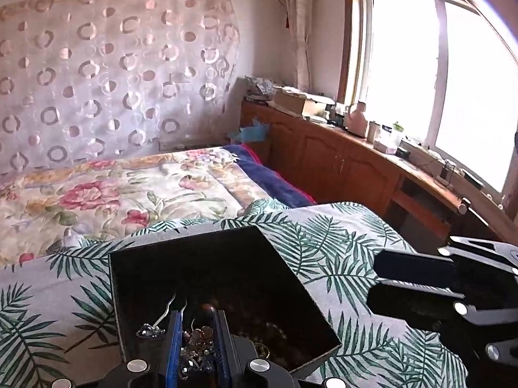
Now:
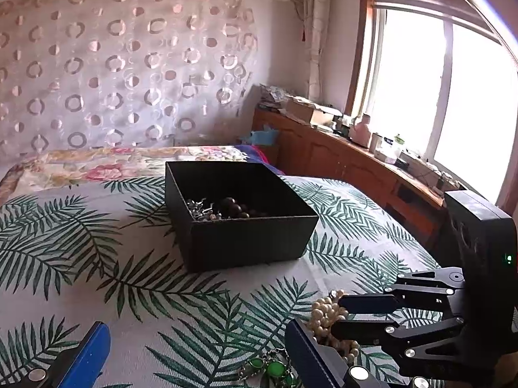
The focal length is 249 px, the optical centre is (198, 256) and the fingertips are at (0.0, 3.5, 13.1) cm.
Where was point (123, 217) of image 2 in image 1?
[70, 330]
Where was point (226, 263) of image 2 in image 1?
out of view
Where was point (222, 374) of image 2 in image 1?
out of view
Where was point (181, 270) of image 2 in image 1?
out of view
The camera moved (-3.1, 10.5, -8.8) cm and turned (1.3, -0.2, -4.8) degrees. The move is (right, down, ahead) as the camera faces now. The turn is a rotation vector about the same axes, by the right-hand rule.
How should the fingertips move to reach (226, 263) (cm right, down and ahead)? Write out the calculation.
In image 1: out of view, so can't triangulate
Estimated depth ≈ 22.5 cm
Right of the camera = (x - centre x) · depth / focal length = (226 - 198) · 22.5 / 249 = 2.5 cm
Down from the camera = (y - centre y) · depth / focal length = (263 - 256) · 22.5 / 249 = 0.6 cm
From the fingertips = (right, down, depth) - fingertips = (2.5, 0.6, 22.5) - (0.0, 3.5, 13.1) = (2.5, -2.9, 9.4) cm
Between the fingers? no
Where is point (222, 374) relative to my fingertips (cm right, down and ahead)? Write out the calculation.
In image 1: out of view, so can't triangulate
Estimated depth ≈ 15.5 cm
Right of the camera ≈ 1.6 cm
Down from the camera ≈ 8.0 cm
From the fingertips = (right, down, depth) - fingertips = (1.6, 8.0, 15.5) - (0.0, 3.5, 13.1) = (1.6, 4.5, 2.4) cm
Between the fingers? no
